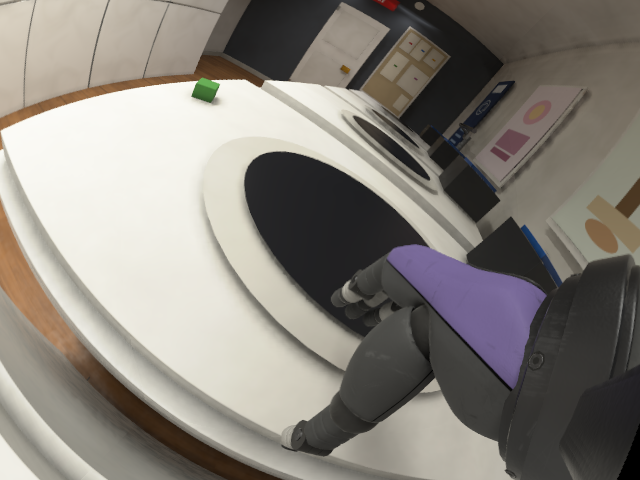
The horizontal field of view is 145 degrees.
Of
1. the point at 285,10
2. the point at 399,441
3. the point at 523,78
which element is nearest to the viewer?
the point at 399,441

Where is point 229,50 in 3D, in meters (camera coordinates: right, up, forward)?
(-1.884, 3.944, 3.996)

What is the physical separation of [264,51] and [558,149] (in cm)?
494.1

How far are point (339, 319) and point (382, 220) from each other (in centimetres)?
27.4

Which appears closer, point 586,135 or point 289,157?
point 289,157

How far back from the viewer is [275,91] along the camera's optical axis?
0.843 metres

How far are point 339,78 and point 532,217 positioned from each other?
3794 mm

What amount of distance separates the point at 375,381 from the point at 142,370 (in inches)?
9.00

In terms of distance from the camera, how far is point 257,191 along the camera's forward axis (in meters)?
0.330

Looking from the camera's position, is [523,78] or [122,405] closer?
[122,405]

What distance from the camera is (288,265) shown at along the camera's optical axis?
10.90 inches

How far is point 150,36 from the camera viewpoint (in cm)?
163.4

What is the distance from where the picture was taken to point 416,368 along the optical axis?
0.069 m

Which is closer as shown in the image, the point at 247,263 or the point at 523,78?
the point at 247,263

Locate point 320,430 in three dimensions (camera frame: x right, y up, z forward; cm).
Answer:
(0.0, -8.2, 8.7)

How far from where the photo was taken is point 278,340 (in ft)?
0.770

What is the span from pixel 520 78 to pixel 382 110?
1952 mm

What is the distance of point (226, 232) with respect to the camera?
0.266 m

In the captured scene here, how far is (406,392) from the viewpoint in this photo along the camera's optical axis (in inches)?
2.79

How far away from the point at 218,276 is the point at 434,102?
4612mm

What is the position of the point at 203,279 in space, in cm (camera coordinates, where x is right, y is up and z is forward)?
(-11.5, -3.9, 23.1)

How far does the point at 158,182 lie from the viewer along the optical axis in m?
0.268

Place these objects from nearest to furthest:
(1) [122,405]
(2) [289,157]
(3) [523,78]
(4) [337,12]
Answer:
1. (2) [289,157]
2. (1) [122,405]
3. (3) [523,78]
4. (4) [337,12]
